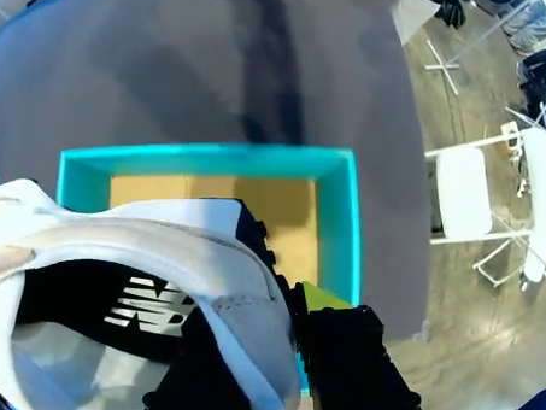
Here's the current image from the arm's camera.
- nearest pick (point column 256, row 214, point column 411, row 357): point column 256, row 214
- point column 247, row 179 depth estimate: 40.5 centimeters
- camera depth of point column 215, row 130: 40.7 centimeters
- point column 403, row 182 depth from viewpoint: 43.5 centimeters
- camera range to point column 359, row 52: 44.7 centimeters
